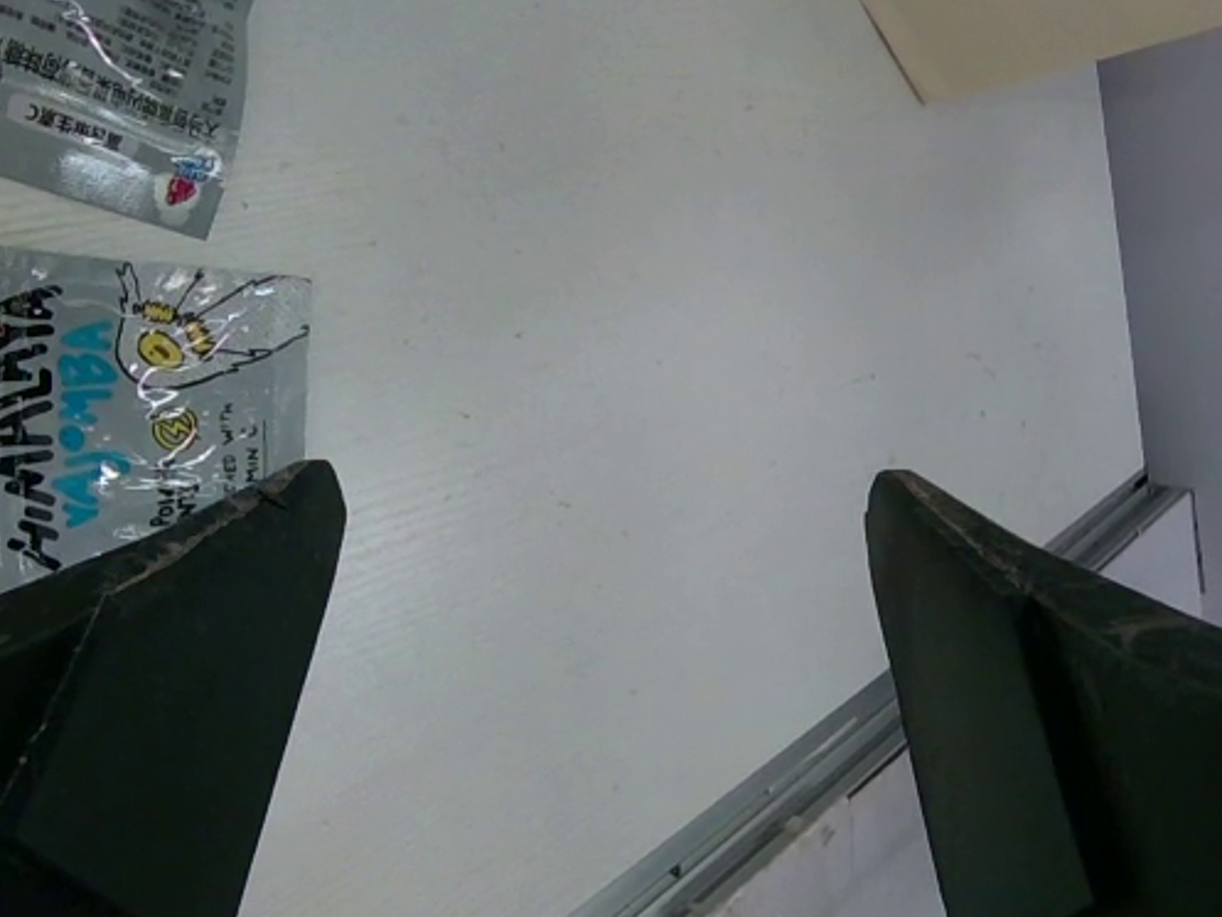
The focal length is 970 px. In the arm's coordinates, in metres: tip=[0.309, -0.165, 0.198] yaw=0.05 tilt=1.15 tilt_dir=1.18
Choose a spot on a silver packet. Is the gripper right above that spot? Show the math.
Silver packet: pixel (70, 401)
Where the gripper would land: (203, 475)
Gap right in the image: about -0.035 m
Gap up in the image: about 0.020 m
Image right, in the arm's axes = (cos(yaw), sin(yaw)) = (cos(0.05), sin(0.05)) = (0.999, 0.050)
Image up, in the arm's axes = (-sin(yaw), cos(yaw)) = (-0.050, 0.999)
Move = gap right * image right + gap up * image up = -0.035 * (0.999, 0.050) + 0.020 * (-0.050, 0.999) = (-0.036, 0.018) m
New position = tip + move = (0.309, -0.165) + (-0.036, 0.018) = (0.273, -0.147) m
Length of the move = sqrt((-0.036)^2 + 0.018^2) = 0.040 m
Lined up (within 0.02 m)? 0.040 >= 0.02, so no
